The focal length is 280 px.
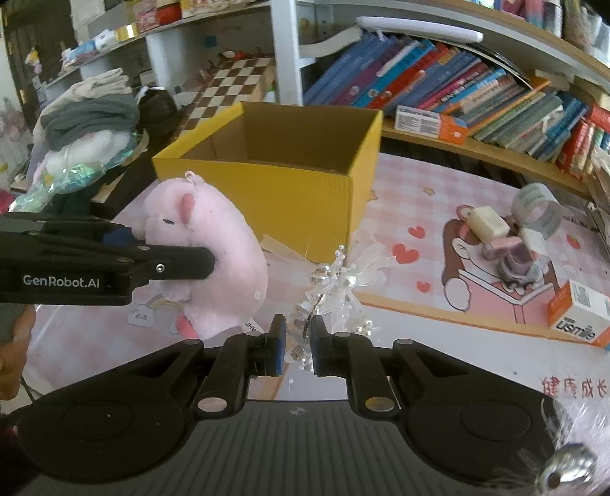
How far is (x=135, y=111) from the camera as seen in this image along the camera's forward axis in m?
0.458

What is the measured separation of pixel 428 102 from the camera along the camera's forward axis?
0.477m

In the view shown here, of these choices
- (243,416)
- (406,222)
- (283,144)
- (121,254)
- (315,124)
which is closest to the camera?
(243,416)

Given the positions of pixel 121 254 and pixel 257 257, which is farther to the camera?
pixel 257 257

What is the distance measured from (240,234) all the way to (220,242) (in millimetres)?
15

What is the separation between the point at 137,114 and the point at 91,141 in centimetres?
11.1

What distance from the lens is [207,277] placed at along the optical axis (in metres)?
0.164

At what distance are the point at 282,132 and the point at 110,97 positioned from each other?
368 mm

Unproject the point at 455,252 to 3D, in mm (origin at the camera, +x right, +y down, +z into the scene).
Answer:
(206, -1, 325)

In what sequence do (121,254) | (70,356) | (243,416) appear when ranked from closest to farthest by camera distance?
(243,416)
(121,254)
(70,356)

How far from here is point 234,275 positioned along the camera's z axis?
170 millimetres

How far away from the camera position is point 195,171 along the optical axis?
0.291m

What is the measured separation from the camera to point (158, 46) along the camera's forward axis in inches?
22.08

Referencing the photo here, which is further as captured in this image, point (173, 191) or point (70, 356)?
point (70, 356)

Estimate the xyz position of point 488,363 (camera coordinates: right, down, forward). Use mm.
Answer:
(194, 110, 221)

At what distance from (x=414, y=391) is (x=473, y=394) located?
16 millimetres

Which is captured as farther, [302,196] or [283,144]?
[283,144]

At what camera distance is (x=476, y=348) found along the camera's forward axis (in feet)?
0.772

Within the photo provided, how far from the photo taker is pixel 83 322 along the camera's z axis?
280 mm

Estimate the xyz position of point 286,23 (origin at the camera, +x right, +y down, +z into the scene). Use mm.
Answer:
(-15, -409, 385)

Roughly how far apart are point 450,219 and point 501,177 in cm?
39.6

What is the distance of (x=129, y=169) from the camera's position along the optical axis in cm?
48.9
